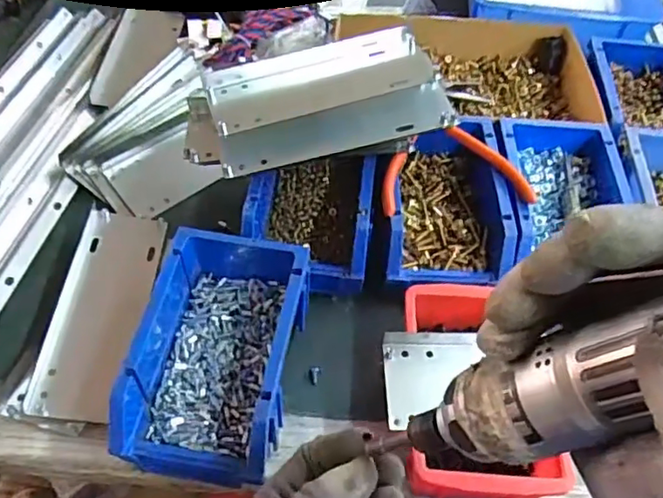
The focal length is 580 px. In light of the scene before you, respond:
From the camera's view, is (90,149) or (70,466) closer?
(70,466)

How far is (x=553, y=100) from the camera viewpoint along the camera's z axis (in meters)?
0.637

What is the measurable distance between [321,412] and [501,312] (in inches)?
9.83

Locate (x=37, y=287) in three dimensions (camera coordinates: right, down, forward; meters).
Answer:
(-0.242, 0.031, 0.480)

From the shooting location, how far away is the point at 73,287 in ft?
1.503

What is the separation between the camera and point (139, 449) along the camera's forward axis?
1.201 feet

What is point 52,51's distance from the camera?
63.0cm

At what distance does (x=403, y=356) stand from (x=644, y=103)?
42.7 cm

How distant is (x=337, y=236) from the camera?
0.508 metres

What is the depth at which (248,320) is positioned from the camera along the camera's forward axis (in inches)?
17.61

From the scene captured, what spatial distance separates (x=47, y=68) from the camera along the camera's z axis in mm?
615

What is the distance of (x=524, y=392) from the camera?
208 mm

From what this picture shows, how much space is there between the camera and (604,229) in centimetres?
17.9

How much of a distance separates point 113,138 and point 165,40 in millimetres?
176

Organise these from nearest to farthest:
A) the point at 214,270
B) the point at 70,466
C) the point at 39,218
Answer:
the point at 70,466, the point at 214,270, the point at 39,218

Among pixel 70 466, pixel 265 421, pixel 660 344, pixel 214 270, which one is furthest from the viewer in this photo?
pixel 214 270

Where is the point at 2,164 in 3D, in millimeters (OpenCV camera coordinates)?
(-298, -76, 525)

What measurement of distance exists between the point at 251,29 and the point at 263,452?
17.72 inches

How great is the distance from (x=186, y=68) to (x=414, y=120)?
27.7 cm

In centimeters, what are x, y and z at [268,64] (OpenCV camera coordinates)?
(-5.3, -15.4, 48.5)

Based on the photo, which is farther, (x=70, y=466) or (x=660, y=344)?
(x=70, y=466)

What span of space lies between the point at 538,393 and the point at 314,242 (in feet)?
1.056
